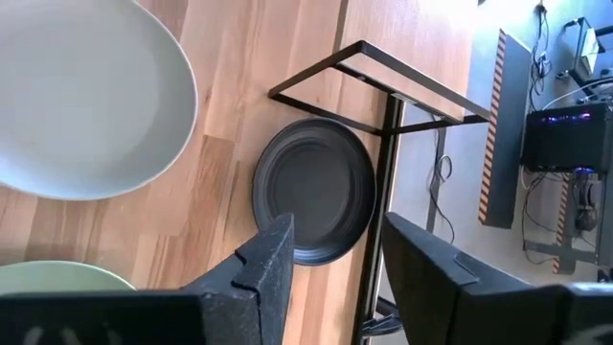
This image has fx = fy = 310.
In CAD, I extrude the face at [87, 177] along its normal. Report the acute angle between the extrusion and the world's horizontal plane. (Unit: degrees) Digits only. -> 55
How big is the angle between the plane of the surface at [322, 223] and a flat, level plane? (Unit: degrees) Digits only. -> 4
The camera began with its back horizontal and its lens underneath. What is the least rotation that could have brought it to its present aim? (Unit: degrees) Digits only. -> 32
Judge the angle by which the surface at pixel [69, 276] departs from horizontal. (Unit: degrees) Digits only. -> 39
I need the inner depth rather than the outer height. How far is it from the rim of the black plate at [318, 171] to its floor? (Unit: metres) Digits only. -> 0.020
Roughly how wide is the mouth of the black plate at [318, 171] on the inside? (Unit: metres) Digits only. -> 0.180
